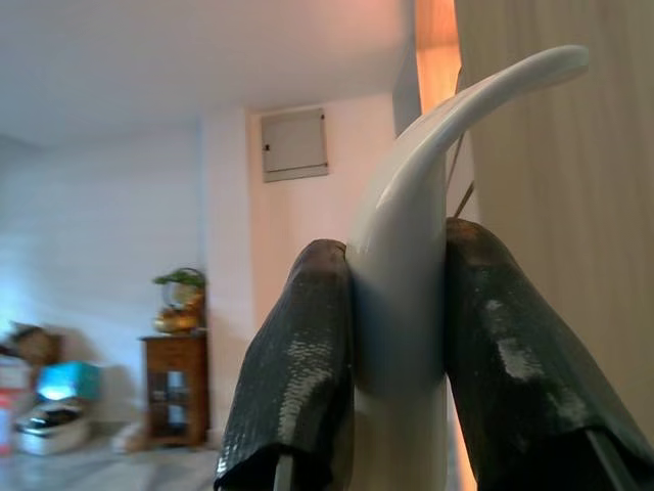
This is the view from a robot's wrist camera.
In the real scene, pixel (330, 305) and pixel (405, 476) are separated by 47 millimetres, point to point.
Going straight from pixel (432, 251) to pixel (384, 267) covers 9 millimetres.
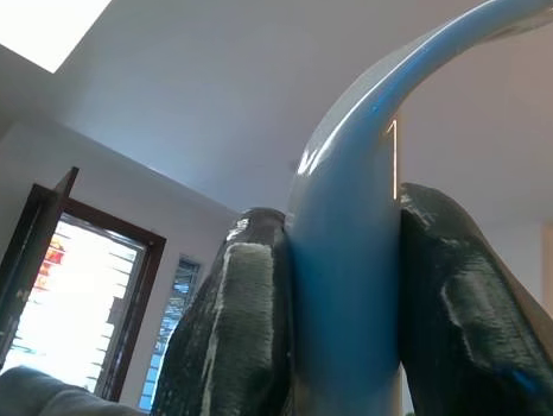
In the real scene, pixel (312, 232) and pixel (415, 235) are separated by 17 millimetres, point to point.
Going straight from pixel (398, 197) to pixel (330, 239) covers 14 millimetres.
